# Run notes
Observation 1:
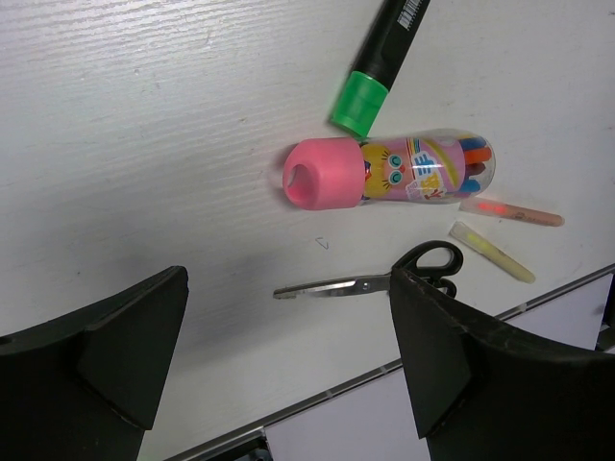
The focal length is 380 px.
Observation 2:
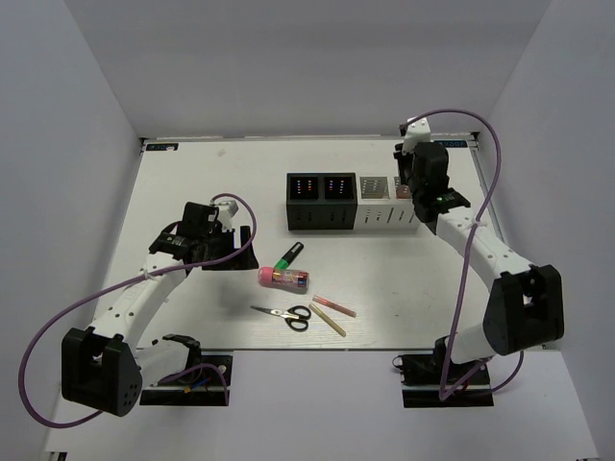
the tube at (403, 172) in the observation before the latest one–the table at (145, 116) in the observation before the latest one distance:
5.8 in
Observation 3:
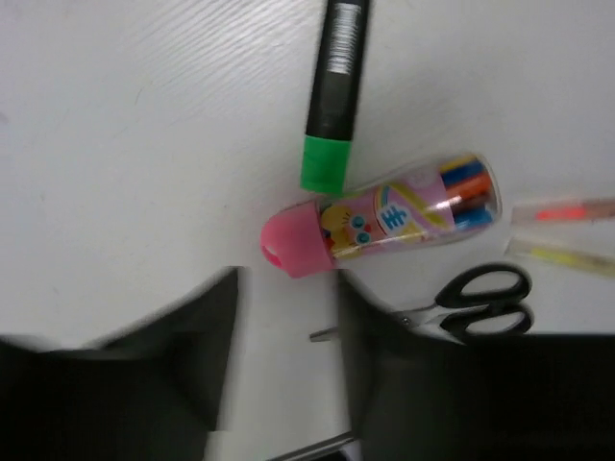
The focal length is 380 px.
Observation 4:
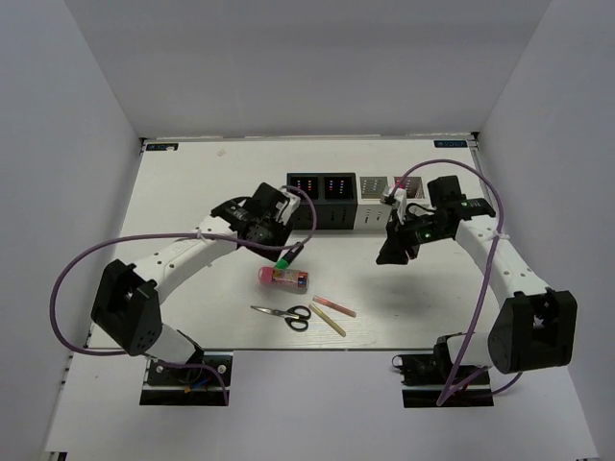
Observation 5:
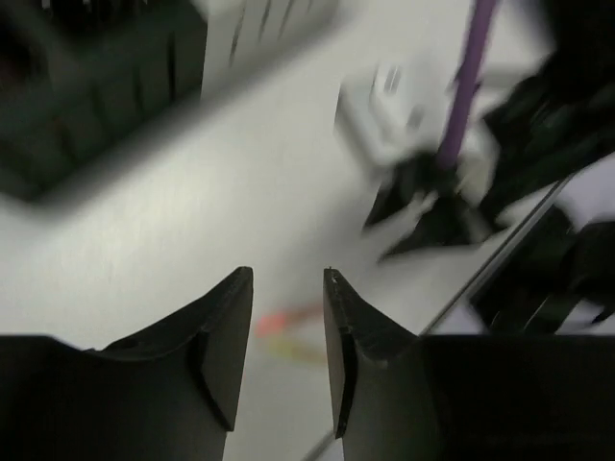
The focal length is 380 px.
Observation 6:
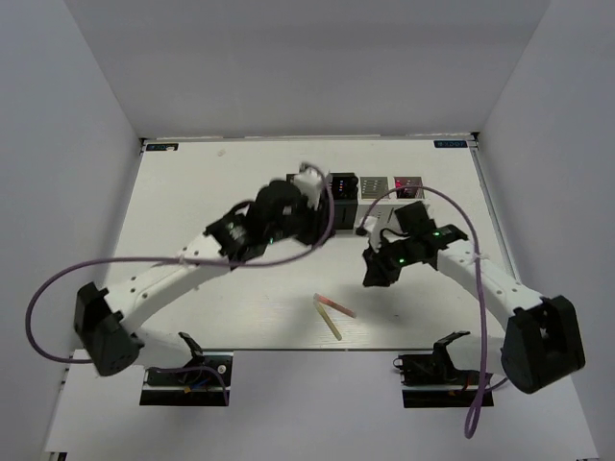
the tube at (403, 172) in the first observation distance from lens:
8.7 in
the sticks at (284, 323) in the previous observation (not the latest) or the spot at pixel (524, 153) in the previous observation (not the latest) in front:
the spot at pixel (524, 153) in the previous observation (not the latest)
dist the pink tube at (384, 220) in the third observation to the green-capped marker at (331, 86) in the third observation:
3.0 in
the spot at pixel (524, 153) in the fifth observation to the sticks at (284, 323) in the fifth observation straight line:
10.2 in
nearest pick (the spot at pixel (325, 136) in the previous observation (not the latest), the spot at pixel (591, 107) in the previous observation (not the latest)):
the spot at pixel (591, 107) in the previous observation (not the latest)
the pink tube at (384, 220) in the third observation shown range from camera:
7.9 in
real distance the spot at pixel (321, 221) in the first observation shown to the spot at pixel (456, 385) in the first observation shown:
7.1 in
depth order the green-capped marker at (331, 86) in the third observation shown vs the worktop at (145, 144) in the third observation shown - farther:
the worktop
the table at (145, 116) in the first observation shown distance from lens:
7.8 in
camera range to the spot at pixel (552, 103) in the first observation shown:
11.8 in
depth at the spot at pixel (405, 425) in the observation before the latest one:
1.9 in
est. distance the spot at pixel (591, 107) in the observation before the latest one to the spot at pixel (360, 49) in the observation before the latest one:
12.2 in
